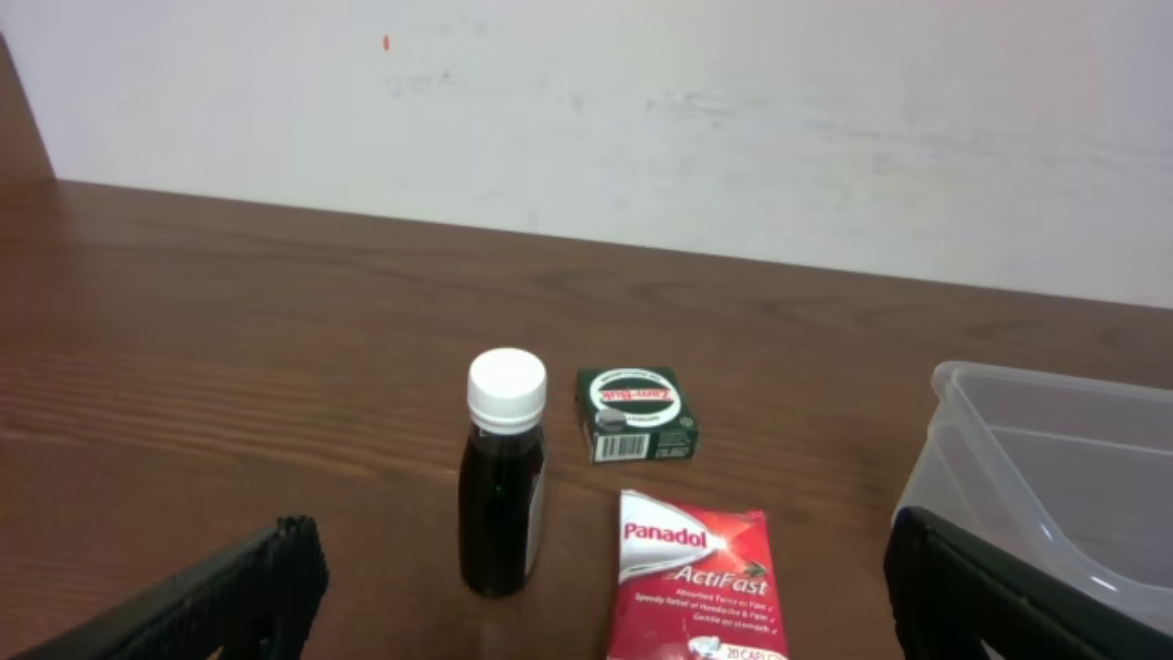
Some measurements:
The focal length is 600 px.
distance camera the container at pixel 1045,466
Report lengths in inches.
The container at pixel 1045,466 sits about 12 inches away.
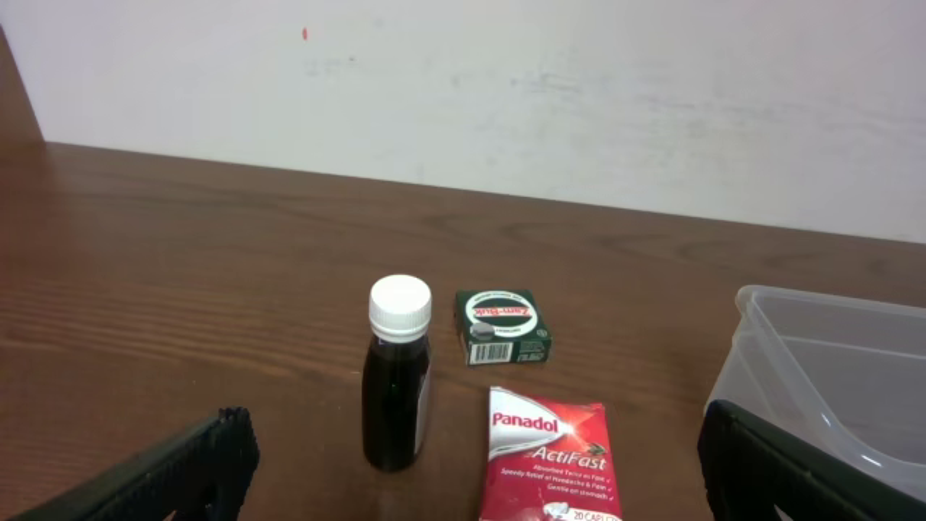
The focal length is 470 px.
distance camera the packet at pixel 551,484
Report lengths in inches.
The packet at pixel 551,484 sits about 9 inches away.
